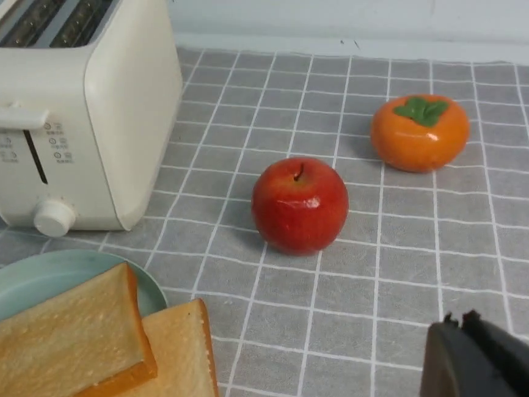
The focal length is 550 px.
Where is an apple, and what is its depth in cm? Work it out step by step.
Location: (300, 193)
Edges: (299, 156), (299, 255)
Span in pixels = 255 - 156 = 99 px
True span: about 8.1 cm
Depth = focal length * true span / span in pixels = 550 * 8.1 / 99 = 45.0 cm
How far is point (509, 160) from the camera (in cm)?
53.9
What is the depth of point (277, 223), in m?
0.44
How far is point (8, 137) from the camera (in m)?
0.42
